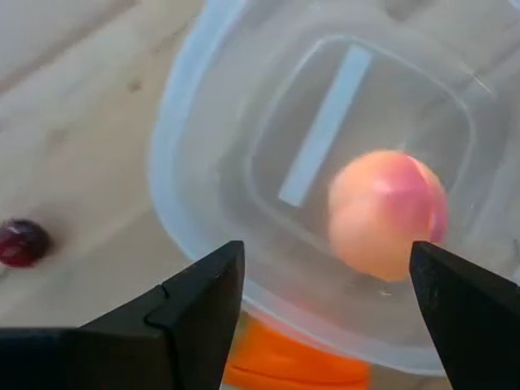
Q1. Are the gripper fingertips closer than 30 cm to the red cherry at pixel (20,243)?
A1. Yes.

